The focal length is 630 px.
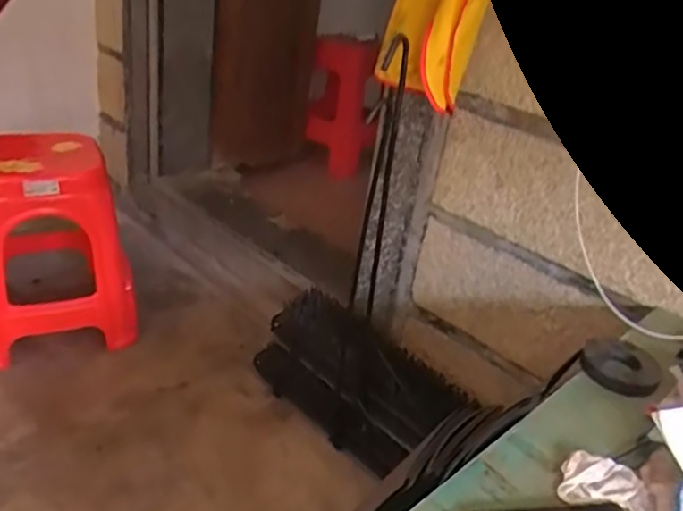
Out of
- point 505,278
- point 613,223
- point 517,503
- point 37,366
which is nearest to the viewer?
point 517,503

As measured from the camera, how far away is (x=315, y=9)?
8.058 ft

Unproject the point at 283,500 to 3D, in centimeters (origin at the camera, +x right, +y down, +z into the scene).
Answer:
(-11.7, 50.0, 129.1)

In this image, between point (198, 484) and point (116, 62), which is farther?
point (116, 62)

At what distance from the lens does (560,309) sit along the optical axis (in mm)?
1140

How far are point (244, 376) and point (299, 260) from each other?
45.8 centimetres

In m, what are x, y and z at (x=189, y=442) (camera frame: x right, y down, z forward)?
(-0.333, 0.410, 1.386)

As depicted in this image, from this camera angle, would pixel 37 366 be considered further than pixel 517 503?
Yes

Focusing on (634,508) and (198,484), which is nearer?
(634,508)

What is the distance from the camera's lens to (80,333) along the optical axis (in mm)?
1602

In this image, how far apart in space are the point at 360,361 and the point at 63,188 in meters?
0.76

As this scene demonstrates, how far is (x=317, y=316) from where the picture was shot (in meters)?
1.46

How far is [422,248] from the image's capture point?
1.33 meters

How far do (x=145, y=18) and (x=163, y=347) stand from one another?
1007 mm

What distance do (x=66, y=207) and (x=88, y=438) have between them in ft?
1.70

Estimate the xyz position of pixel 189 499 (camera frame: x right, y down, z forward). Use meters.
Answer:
(-0.299, 0.482, 1.250)

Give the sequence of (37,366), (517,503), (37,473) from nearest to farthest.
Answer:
(517,503) → (37,473) → (37,366)

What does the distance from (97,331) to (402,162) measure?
89.6 centimetres

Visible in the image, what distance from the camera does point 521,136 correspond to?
3.588ft

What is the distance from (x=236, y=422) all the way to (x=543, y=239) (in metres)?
0.80

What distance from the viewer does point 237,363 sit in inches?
63.17

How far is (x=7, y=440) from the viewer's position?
4.519ft

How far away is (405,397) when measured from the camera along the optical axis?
1309mm
